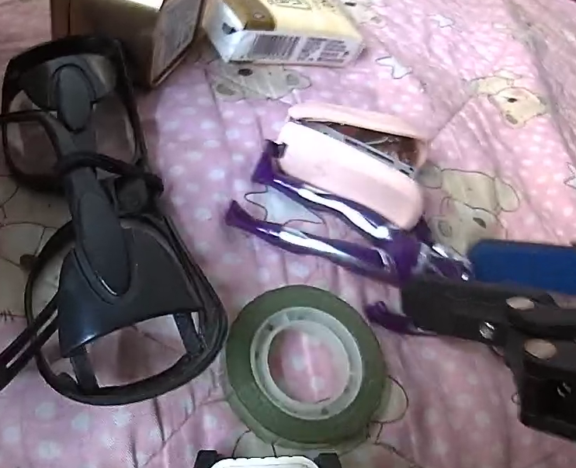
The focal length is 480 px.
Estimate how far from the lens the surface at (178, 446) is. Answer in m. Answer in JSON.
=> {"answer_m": 0.113}
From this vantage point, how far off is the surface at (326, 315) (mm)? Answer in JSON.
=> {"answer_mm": 143}
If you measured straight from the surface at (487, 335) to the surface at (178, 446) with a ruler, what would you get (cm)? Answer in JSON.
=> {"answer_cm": 9.0}
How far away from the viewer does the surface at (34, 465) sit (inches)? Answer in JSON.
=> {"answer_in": 3.9}
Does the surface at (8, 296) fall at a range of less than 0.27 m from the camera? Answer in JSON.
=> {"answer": true}
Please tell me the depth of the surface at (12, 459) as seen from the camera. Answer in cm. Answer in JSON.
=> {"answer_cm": 9.7}
